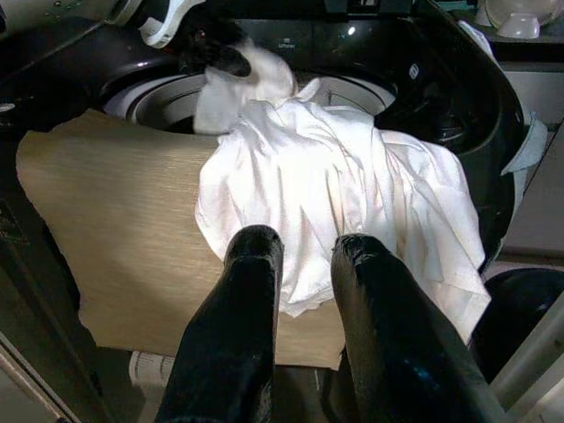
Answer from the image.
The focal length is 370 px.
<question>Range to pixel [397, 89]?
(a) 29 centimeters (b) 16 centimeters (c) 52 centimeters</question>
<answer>(c) 52 centimeters</answer>
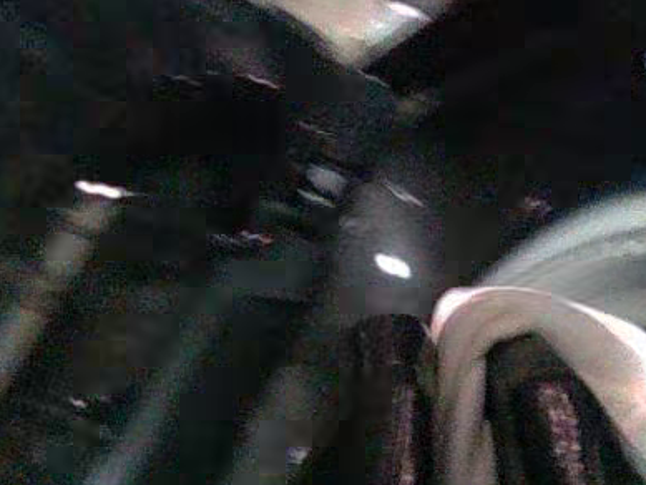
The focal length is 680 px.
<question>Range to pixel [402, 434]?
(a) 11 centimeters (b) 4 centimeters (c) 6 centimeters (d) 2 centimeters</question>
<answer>(c) 6 centimeters</answer>
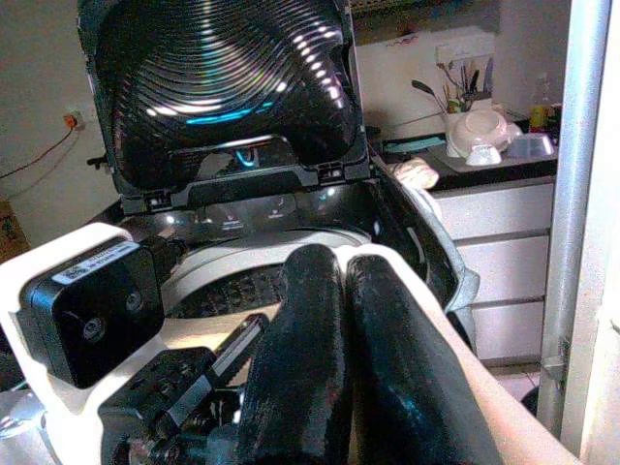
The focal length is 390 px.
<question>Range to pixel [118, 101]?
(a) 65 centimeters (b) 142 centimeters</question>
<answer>(a) 65 centimeters</answer>
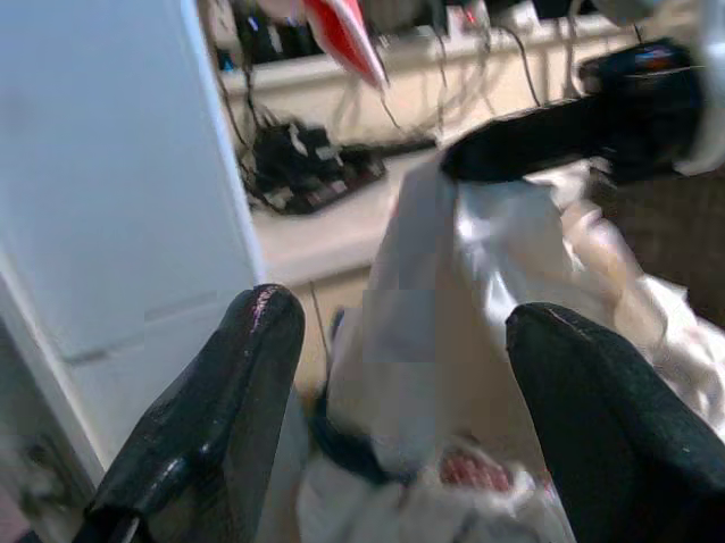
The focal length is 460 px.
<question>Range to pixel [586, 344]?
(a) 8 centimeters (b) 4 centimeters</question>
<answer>(a) 8 centimeters</answer>
